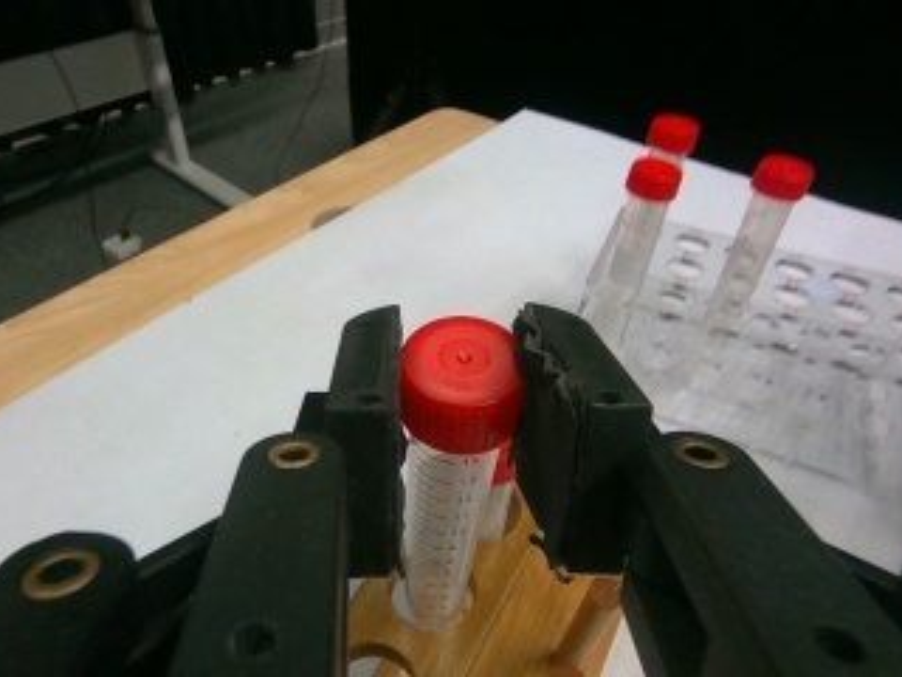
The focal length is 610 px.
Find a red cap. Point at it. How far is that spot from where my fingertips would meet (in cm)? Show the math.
Where the fingertips would meet: pixel (455, 380), depth ≈ 11.4 cm
Red cap: pixel (782, 176), depth ≈ 24.9 cm
Ahead = object depth − fingertip depth = 24.9 − 11.4 = 13.5 cm
Right of the fingertips ≈ 14.6 cm
Down from the fingertips ≈ -7.4 cm
Straight-line distance = √(ahead² + right² + down²) = √(13.5² + 14.6² + (-7.4)²) = 21.2 cm
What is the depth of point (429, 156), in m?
0.580
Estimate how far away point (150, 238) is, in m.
1.535
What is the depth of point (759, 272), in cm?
28.2
